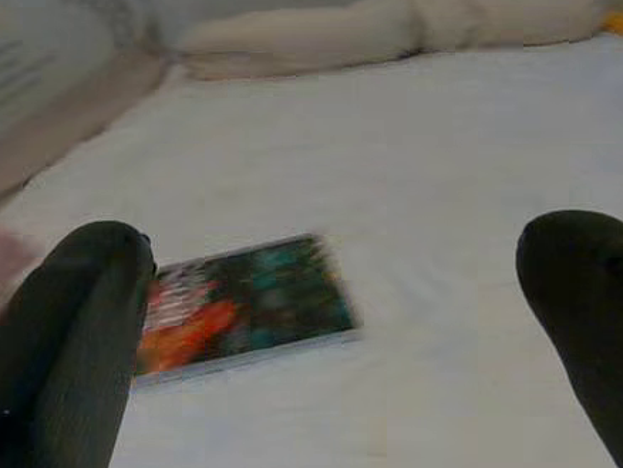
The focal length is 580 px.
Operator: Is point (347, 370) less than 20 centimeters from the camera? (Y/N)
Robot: N
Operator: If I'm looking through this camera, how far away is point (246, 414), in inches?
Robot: About 14.5 inches.
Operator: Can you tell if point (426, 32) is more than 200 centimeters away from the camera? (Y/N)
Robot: N
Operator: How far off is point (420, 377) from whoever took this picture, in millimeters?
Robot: Roughly 384 millimeters.
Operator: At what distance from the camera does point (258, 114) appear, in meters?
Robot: It's about 0.920 meters away.
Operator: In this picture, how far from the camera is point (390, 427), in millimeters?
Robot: About 351 millimeters from the camera.
